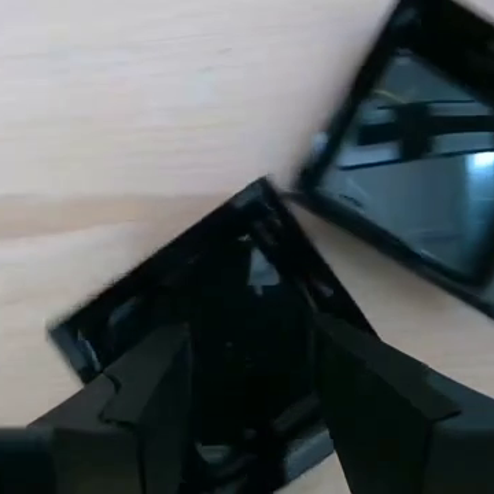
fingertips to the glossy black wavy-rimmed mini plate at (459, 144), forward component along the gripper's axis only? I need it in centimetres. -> 2.2
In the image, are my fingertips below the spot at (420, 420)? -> no
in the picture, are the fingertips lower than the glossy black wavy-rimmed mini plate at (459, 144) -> yes
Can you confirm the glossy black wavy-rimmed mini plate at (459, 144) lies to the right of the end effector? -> yes
